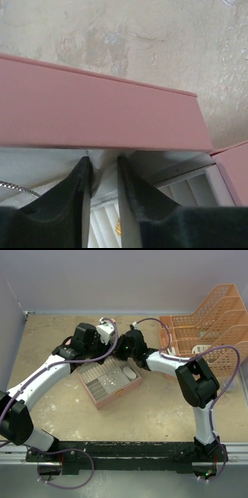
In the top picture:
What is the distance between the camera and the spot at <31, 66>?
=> 8.6 cm.
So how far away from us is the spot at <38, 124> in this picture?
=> 8.0 cm.
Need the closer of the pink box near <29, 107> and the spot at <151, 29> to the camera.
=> The pink box near <29, 107>.
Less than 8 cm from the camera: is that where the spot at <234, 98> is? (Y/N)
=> N.
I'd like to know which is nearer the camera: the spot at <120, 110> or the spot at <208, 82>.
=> The spot at <120, 110>.
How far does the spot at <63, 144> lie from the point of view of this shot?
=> 8.2 cm.
